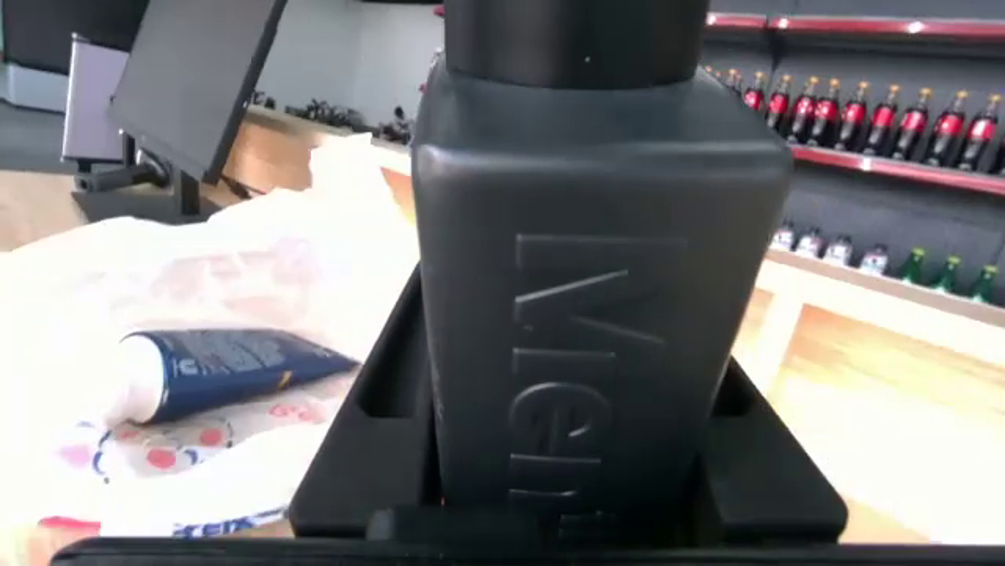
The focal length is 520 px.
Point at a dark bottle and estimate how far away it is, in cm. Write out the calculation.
Position in the image: (562, 305)
Endpoints: (423, 260), (760, 260)
Size in pixels = 760 - 423 = 337 px
Real size ~ 3.7 cm
Depth = focal length * real size / size in pixels = 520 * 3.7 / 337 = 5.7 cm
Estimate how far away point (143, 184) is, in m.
0.905
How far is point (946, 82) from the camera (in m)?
1.567
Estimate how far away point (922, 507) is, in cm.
38.1
